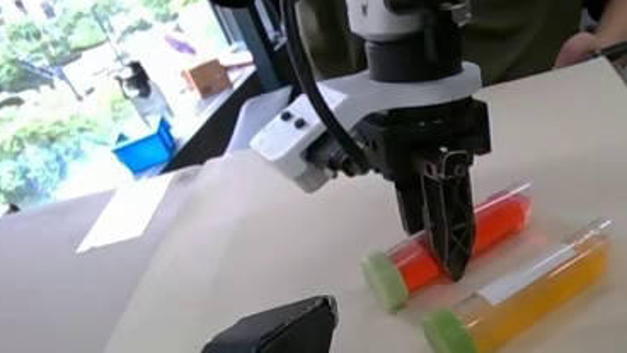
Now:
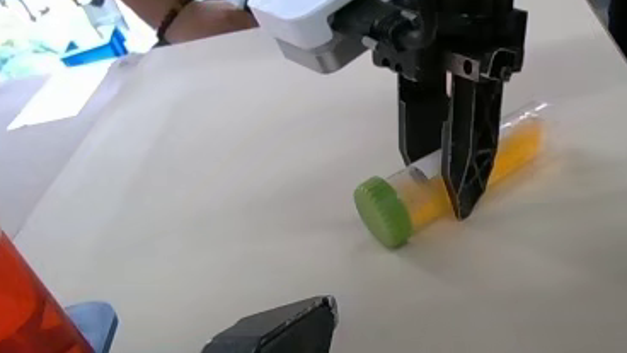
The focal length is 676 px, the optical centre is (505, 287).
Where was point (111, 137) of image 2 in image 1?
[176, 258]
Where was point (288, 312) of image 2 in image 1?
on the gripper
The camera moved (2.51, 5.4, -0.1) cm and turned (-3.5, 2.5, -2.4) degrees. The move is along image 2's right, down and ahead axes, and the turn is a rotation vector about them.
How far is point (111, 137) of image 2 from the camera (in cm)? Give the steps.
Match in image 1: (176, 258)
Lens distortion: too large to triangulate
Estimated depth ≈ 54.4 cm
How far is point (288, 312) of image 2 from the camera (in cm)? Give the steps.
Match in image 1: it moves with the camera, so can't triangulate
Estimated depth ≈ 9.0 cm
